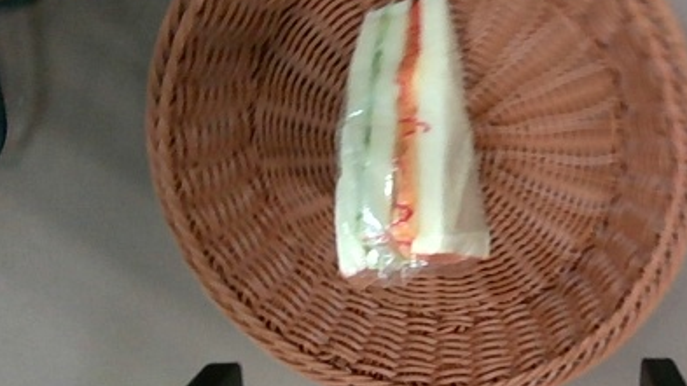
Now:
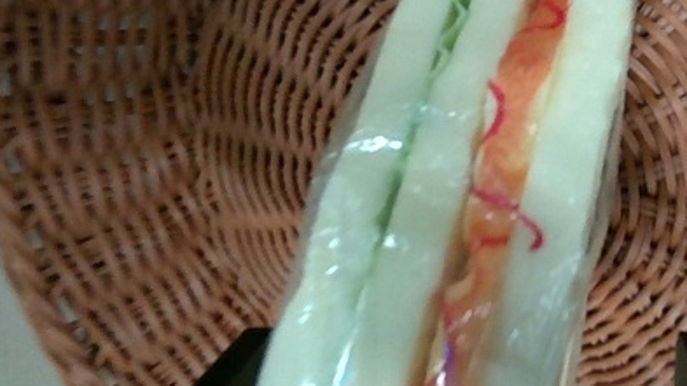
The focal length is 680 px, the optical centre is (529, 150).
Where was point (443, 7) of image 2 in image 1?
[370, 58]
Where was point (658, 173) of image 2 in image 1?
[495, 112]
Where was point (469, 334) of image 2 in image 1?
[408, 163]
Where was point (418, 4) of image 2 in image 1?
[360, 60]
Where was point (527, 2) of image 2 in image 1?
[404, 46]
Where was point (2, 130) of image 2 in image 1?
[175, 184]
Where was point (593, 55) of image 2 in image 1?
[434, 59]
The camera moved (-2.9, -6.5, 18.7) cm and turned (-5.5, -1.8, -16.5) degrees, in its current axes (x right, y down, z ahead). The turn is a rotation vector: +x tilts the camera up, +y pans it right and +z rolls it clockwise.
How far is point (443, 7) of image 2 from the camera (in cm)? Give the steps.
Same point in image 1: (370, 58)
Lens distortion: small
Corrected for the turn = (370, 58) rotated by (5.5, 1.8, 16.5) degrees = (432, -47)
Shift in y = -47 - 7 = -54 px
Pixels from centre = -47 - 150 = -197 px
Depth = (focal length × move down - pixels from centre × move ahead) / shift = (680 × (-6.5) - (-197) × 18.7) / (-54) = (-4420 - (-3683.9)) / (-54) = -736.1 / (-54) = 13.6 cm
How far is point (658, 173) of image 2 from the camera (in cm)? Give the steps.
Same point in image 1: (495, 112)
Lens distortion: small
Corrected for the turn = (495, 112) rotated by (5.5, 1.8, 16.5) degrees = (538, 42)
Shift in y = 42 - 173 = -131 px
Pixels from centre = 42 - 150 = -108 px
Depth = (focal length × move down - pixels from centre × move ahead) / shift = (680 × (-6.5) - (-108) × 18.7) / (-131) = (-4420 - (-2019.6)) / (-131) = -2400.4 / (-131) = 18.3 cm
